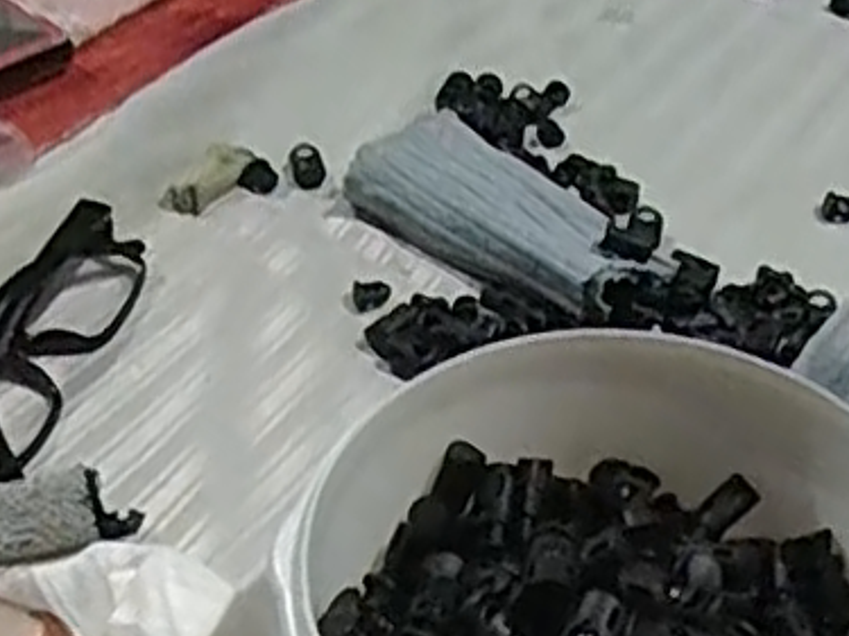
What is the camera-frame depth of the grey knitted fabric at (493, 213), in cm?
49.9
